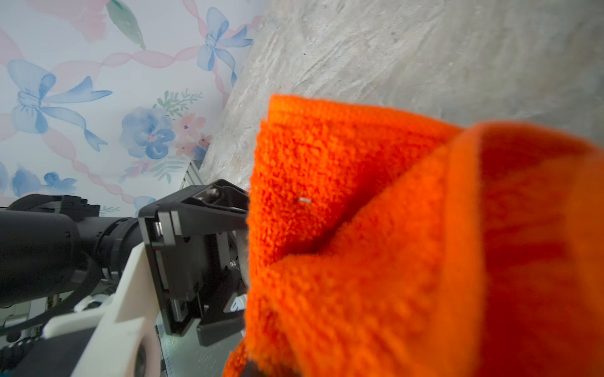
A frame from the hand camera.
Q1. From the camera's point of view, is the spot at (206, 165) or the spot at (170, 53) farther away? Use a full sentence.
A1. When the spot at (170, 53) and the spot at (206, 165) are compared by camera distance, the farther is the spot at (206, 165).

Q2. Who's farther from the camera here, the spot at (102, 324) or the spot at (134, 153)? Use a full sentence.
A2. Comparing the spot at (134, 153) and the spot at (102, 324), the more distant object is the spot at (134, 153).

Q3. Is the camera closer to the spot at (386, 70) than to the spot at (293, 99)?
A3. no

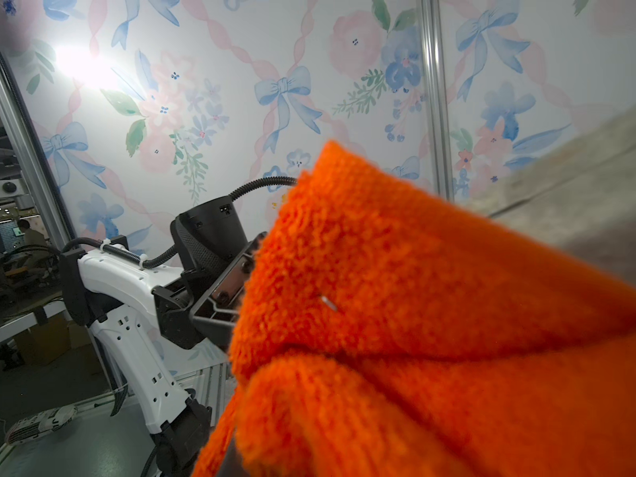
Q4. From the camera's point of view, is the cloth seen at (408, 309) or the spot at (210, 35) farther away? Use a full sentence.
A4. When the spot at (210, 35) and the cloth seen at (408, 309) are compared by camera distance, the farther is the spot at (210, 35).

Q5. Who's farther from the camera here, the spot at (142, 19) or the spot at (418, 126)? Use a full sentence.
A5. Comparing the spot at (418, 126) and the spot at (142, 19), the more distant object is the spot at (418, 126).

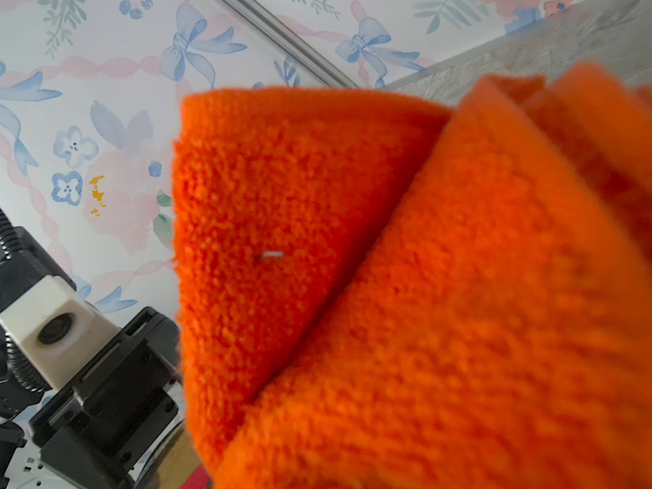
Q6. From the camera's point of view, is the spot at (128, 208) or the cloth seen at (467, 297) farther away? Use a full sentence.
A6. When the cloth seen at (467, 297) and the spot at (128, 208) are compared by camera distance, the farther is the spot at (128, 208).

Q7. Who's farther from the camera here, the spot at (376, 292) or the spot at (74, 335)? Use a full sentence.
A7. Comparing the spot at (74, 335) and the spot at (376, 292), the more distant object is the spot at (74, 335).

